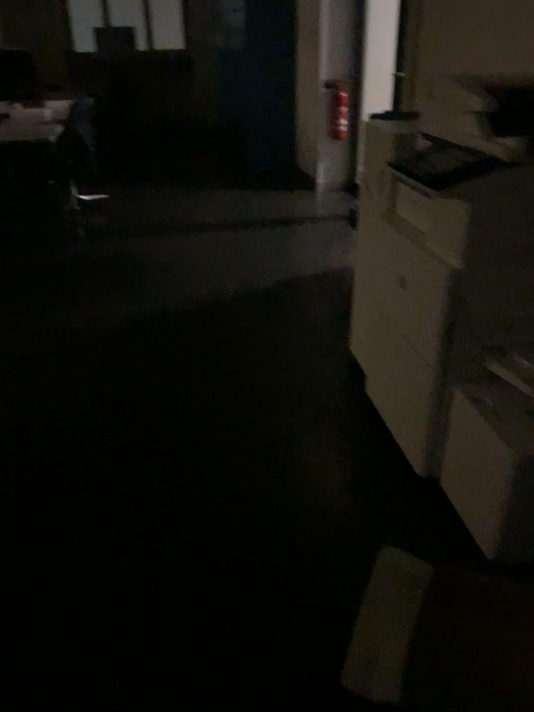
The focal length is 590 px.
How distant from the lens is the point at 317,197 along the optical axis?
4832 millimetres

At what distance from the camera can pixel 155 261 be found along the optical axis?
398 cm

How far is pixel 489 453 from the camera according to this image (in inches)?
62.9

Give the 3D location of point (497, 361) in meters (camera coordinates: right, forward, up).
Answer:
(0.66, 1.70, -0.04)

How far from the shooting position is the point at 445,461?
1774 millimetres

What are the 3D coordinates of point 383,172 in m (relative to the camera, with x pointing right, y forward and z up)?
(0.41, 2.05, 0.61)

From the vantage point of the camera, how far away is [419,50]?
3.05m

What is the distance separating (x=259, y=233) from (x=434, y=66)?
179cm

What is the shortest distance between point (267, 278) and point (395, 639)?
2.66 metres

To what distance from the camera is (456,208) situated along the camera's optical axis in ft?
5.55

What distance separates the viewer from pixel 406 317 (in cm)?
183

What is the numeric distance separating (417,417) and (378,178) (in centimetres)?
82

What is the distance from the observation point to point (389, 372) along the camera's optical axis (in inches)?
77.8

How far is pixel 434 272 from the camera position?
1.70m

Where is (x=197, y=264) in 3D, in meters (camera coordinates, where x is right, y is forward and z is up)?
(-0.45, 3.91, 0.55)
